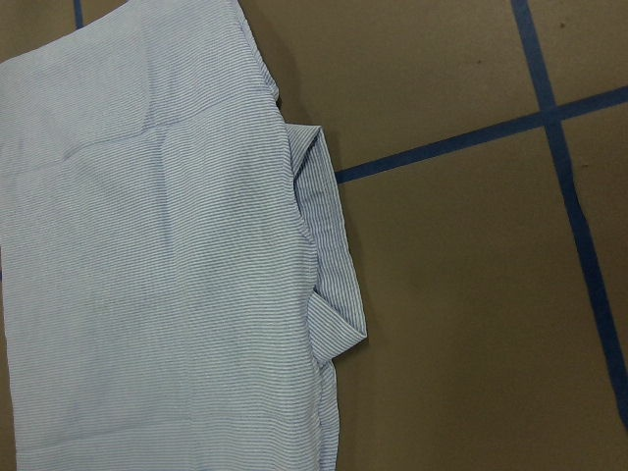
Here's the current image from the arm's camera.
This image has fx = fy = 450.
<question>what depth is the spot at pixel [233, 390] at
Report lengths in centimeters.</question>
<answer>~35.7 cm.</answer>
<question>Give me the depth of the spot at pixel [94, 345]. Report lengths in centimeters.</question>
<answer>~41.9 cm.</answer>
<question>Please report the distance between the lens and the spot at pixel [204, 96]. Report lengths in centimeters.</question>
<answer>~39.9 cm.</answer>
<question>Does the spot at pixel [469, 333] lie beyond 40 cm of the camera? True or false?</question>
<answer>False.</answer>
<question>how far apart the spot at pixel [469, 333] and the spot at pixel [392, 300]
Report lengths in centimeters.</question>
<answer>~5.6 cm.</answer>
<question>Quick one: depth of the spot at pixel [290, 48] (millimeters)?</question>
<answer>~374 mm.</answer>
